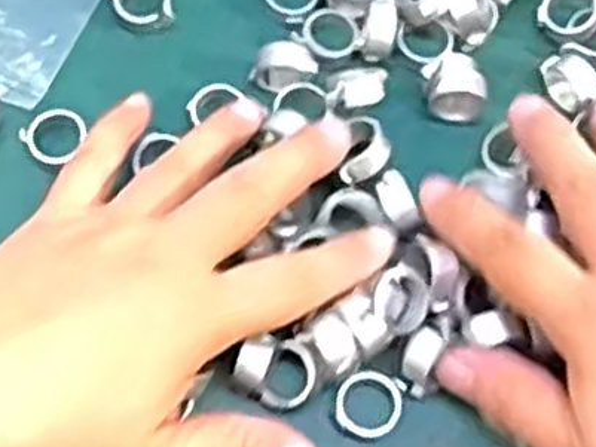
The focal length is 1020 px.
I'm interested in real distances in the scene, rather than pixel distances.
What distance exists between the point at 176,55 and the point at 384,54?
78 mm

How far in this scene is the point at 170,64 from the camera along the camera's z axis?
383mm

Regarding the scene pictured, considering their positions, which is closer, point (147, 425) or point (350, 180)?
point (147, 425)

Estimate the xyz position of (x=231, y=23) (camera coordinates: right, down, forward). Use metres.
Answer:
(-0.026, -0.077, 0.392)

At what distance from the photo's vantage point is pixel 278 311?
0.31 meters

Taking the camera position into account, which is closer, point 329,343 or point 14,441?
point 14,441

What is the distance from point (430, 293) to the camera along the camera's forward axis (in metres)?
0.33

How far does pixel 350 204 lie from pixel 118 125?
0.08 metres

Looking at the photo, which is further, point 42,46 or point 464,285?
point 42,46

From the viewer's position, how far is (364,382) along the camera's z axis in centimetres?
33.3

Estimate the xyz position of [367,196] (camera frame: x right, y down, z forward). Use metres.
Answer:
(0.023, -0.009, 0.344)

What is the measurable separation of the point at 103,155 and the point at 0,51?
2.80 inches

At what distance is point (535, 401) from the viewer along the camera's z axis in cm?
30.5

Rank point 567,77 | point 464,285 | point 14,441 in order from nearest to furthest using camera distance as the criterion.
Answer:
1. point 14,441
2. point 464,285
3. point 567,77

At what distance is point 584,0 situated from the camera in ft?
1.25

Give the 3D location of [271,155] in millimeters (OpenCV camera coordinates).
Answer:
(-9, -22, 327)

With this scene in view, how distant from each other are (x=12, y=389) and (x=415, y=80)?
187 mm

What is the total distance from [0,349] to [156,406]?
0.152ft

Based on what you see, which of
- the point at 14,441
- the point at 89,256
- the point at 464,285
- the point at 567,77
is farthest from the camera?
the point at 567,77

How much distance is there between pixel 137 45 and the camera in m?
0.38

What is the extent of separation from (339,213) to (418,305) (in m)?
0.04

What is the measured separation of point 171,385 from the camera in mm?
293

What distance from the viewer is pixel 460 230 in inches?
12.85
